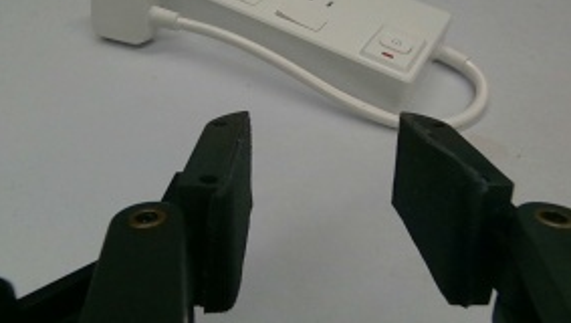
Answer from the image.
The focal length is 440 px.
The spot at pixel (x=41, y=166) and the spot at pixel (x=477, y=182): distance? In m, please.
0.197 meters.
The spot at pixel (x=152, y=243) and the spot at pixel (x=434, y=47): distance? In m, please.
0.234 meters.
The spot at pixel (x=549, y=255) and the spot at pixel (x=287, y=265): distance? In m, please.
0.131 meters.
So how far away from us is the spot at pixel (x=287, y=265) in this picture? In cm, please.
18.6 centimeters.
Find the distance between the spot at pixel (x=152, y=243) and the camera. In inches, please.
2.7 inches.
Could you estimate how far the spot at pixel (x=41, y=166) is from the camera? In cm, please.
20.7 centimeters.
